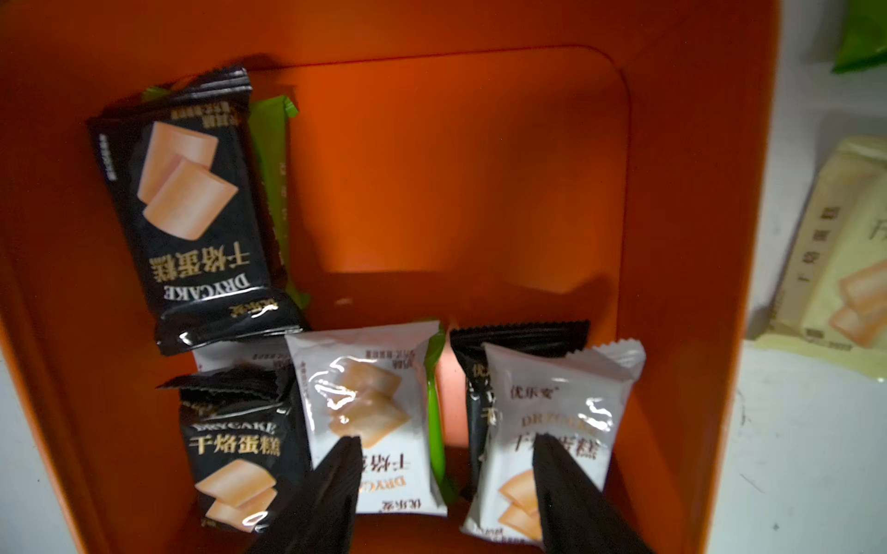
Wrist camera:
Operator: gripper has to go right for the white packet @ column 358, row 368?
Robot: no
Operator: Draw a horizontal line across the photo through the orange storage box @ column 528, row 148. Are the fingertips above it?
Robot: no
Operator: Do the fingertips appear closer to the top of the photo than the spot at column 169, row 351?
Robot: no
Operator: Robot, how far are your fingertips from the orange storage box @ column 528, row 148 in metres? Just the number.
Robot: 0.103
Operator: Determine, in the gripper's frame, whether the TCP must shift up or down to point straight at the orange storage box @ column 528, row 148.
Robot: up
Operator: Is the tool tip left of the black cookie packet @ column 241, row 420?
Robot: no
